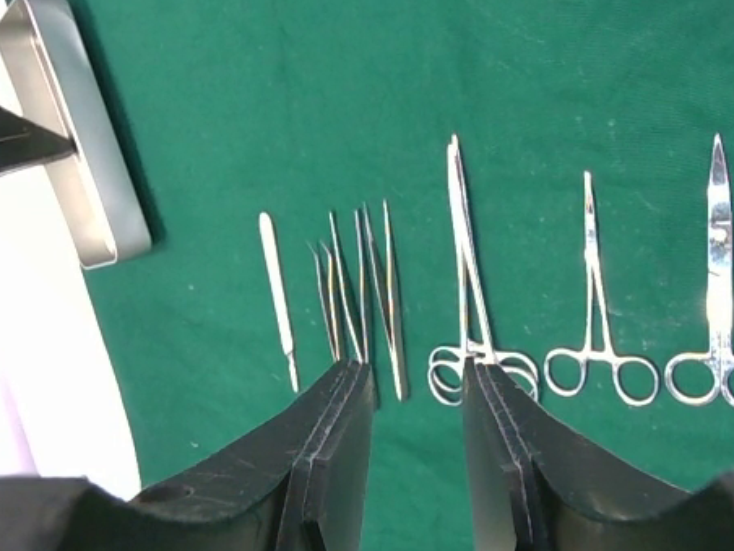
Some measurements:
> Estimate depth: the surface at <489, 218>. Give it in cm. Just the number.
35.4
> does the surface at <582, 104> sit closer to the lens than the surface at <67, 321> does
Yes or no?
yes
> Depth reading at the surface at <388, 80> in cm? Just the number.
36.6
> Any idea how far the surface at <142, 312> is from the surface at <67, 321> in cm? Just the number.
12.9
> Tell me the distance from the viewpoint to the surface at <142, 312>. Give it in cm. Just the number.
57.4
